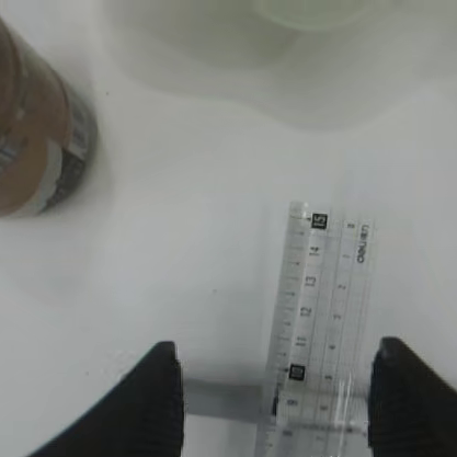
| shift to point the gripper at the ruler at 313,408 | 1.4 centimetres to the right, 5.1 centimetres down |
| the ruler at 313,408 forward separation from the gripper tips along the gripper's axis | 4.1 centimetres |
